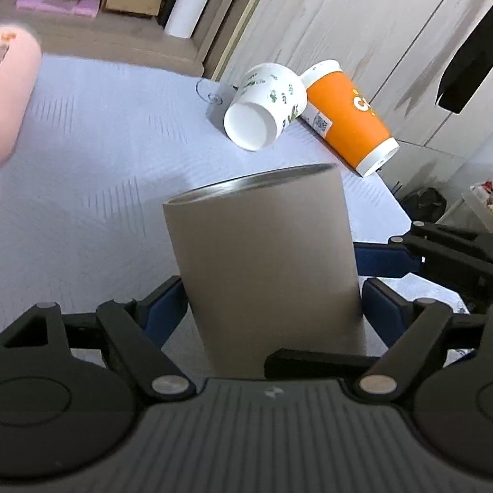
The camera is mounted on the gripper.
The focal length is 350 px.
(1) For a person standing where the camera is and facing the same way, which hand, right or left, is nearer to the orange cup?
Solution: Right.
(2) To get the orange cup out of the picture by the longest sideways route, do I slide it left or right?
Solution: Left.
